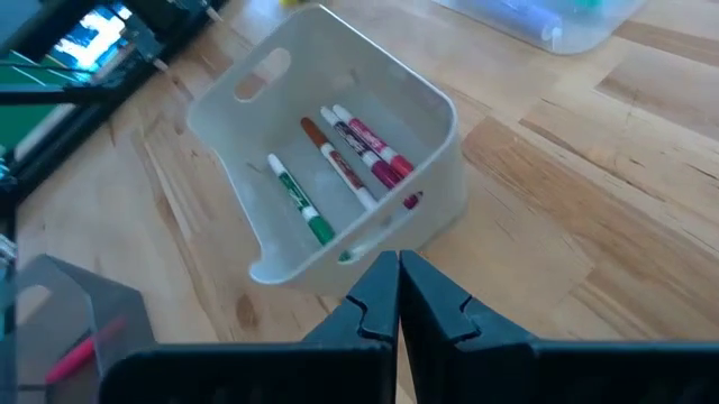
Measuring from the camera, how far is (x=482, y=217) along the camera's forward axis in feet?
0.772

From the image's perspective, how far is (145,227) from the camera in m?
0.387

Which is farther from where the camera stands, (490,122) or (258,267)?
(490,122)

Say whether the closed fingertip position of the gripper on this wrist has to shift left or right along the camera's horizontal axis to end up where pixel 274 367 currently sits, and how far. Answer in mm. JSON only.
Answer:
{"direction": "left", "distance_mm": 19}

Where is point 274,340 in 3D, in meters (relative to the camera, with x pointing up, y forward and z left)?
(-0.099, 0.261, 0.066)

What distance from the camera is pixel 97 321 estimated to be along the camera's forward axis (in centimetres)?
26.9

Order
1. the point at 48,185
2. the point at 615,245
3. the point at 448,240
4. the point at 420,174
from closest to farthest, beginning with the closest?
the point at 420,174, the point at 615,245, the point at 448,240, the point at 48,185

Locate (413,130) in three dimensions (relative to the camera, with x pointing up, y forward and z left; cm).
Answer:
(5.6, 28.2, -3.7)

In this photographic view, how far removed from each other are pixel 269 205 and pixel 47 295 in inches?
8.23

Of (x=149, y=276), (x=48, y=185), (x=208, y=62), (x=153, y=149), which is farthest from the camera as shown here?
(x=48, y=185)

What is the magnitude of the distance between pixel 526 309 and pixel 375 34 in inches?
11.38

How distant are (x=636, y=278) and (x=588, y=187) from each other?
0.057m

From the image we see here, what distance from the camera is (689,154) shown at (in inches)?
7.90

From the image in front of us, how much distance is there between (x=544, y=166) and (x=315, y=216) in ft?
0.532

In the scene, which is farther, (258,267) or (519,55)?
(519,55)

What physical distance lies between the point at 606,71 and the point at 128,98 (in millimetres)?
602

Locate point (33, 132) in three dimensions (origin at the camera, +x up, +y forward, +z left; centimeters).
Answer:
(11.4, 58.6, 54.1)

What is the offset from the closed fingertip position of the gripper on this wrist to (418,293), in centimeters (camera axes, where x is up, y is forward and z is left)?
(-0.1, -3.1, -0.1)

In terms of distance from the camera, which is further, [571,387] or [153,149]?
[153,149]

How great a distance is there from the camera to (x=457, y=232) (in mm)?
237

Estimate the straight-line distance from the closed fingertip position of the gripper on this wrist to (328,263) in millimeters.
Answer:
85

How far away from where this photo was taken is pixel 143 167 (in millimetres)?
441

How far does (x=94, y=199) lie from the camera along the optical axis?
45.7 cm

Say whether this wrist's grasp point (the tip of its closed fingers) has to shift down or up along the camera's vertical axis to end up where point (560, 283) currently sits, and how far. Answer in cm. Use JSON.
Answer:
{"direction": "down", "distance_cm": 2.6}

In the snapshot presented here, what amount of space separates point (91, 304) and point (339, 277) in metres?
0.211

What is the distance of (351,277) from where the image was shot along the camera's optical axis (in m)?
0.215

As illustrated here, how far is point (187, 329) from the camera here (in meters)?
0.301
